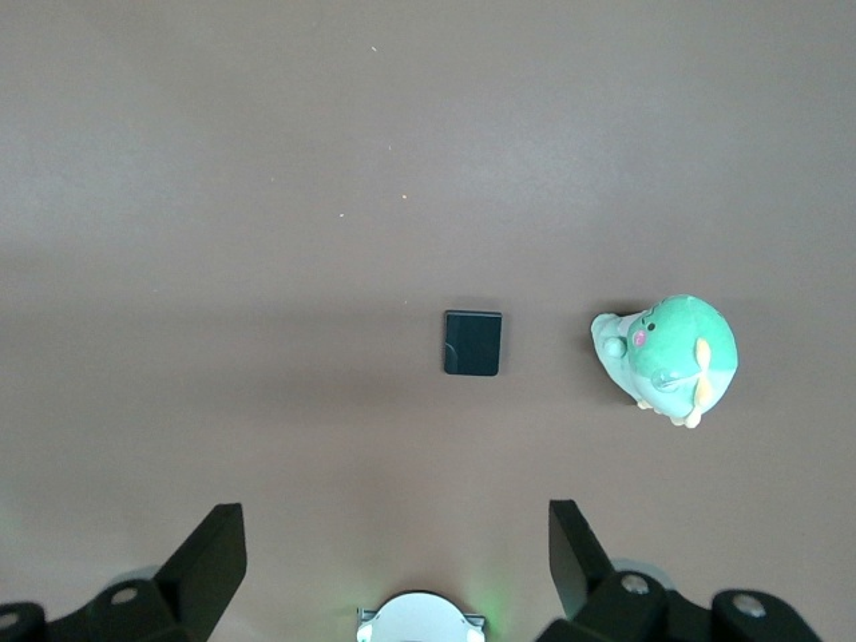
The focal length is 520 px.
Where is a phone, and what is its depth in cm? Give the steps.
Pixel: (472, 344)
Edges: (471, 374), (473, 312)
Span in pixels = sqrt((473 - 471)^2 + (374 - 312)^2) = 62 px
True span: about 8.2 cm
Depth = focal length * true span / span in pixels = 520 * 8.2 / 62 = 68.8 cm
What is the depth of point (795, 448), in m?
0.680
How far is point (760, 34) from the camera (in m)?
0.587
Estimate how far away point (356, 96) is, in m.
0.627
